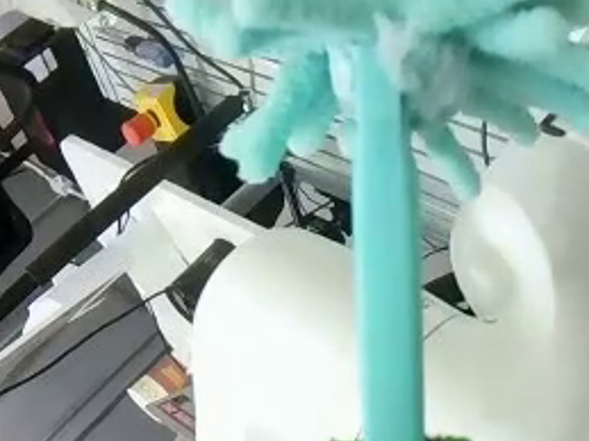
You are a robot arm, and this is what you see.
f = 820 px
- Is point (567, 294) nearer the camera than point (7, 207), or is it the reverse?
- Point (567, 294) is closest.
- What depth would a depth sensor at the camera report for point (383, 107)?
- 115 mm from the camera.
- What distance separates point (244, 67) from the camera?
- Close to 976 mm.
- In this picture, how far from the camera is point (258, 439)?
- The depth is 385 mm.
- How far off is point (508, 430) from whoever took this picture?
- About 346 mm from the camera.
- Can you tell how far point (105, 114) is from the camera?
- 2460 mm, roughly.
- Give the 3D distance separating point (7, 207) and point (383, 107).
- It comes to 3121 mm.
